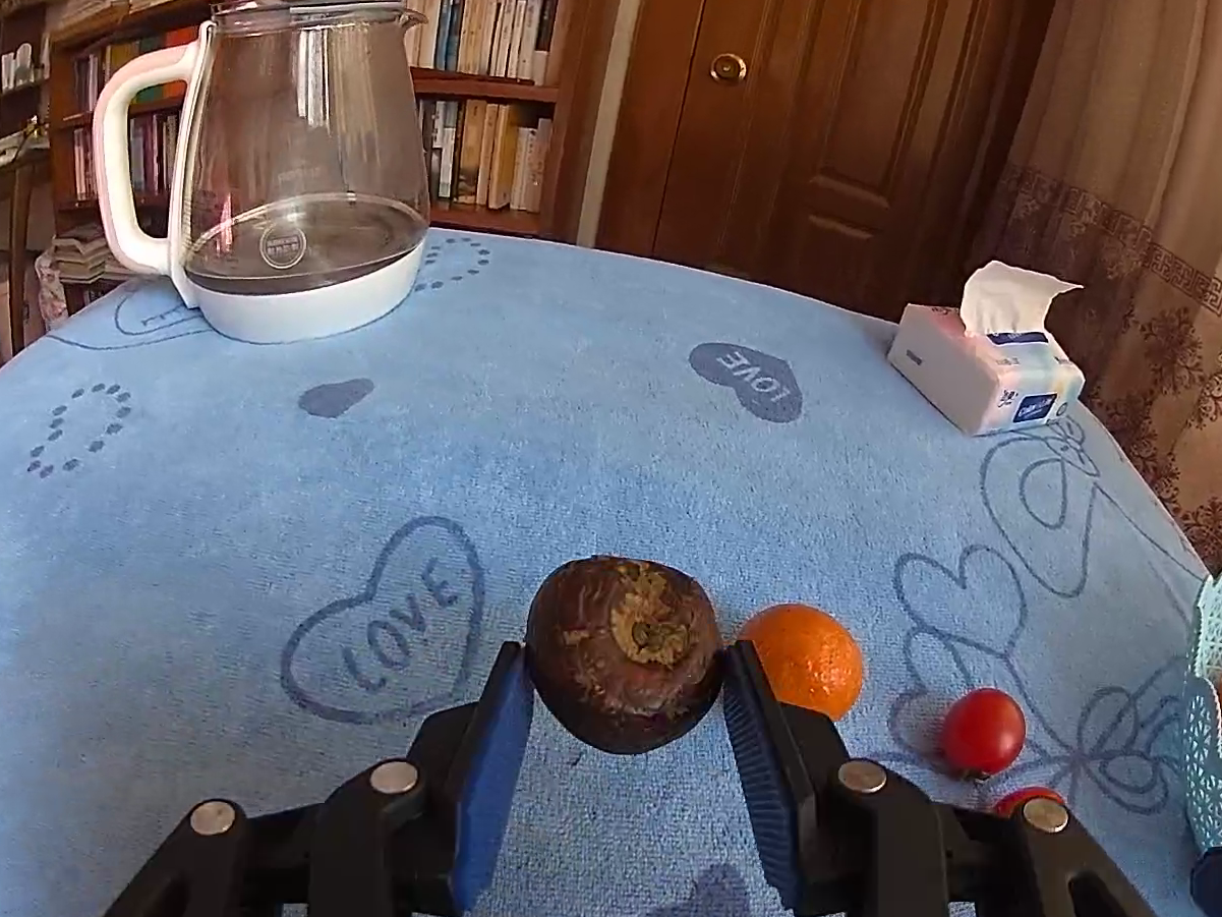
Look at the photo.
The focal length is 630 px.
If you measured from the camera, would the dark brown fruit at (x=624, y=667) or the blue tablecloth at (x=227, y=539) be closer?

The dark brown fruit

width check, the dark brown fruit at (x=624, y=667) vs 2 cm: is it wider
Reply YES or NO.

YES

